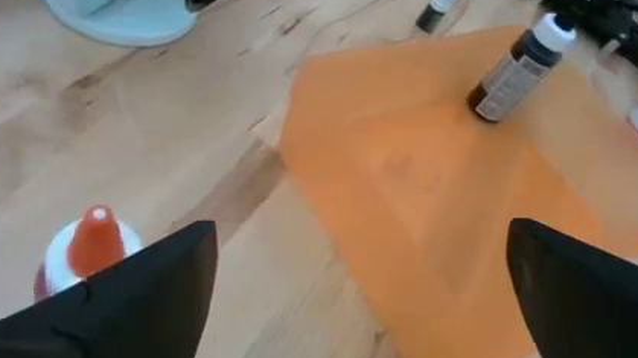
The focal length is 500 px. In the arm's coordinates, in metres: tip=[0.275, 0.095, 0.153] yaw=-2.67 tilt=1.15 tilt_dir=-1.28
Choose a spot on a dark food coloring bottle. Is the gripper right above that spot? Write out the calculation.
Dark food coloring bottle: at (523, 69)
Spot straight below the gripper: below the image
Offset right in the image: about 0.183 m
Offset up in the image: about 0.250 m
Image right, in the arm's axes = (cos(yaw), sin(yaw)) = (cos(-2.67), sin(-2.67)) = (-0.891, -0.454)
Image up, in the arm's axes = (-sin(yaw), cos(yaw)) = (0.454, -0.891)
Move = offset right * image right + offset up * image up = 0.183 * (-0.891, -0.454) + 0.250 * (0.454, -0.891) = (-0.050, -0.306) m
Target = tip + move = (0.275, 0.095) + (-0.050, -0.306) = (0.225, -0.211) m
Length of the move = sqrt((-0.050)^2 + (-0.306)^2) = 0.310 m
Lined up (within 0.02 m)? 0.310 >= 0.02, so no
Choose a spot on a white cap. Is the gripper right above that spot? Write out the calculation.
White cap: at (556, 37)
Spot straight below the gripper: below the image
Offset right in the image: about 0.187 m
Offset up in the image: about 0.249 m
Image right, in the arm's axes = (cos(yaw), sin(yaw)) = (cos(-2.67), sin(-2.67)) = (-0.891, -0.454)
Image up, in the arm's axes = (-sin(yaw), cos(yaw)) = (0.454, -0.891)
Move = offset right * image right + offset up * image up = 0.187 * (-0.891, -0.454) + 0.249 * (0.454, -0.891) = (-0.054, -0.307) m
Target = tip + move = (0.275, 0.095) + (-0.054, -0.307) = (0.221, -0.212) m
Length of the move = sqrt((-0.054)^2 + (-0.307)^2) = 0.312 m
Lined up (within 0.02 m)? 0.312 >= 0.02, so no
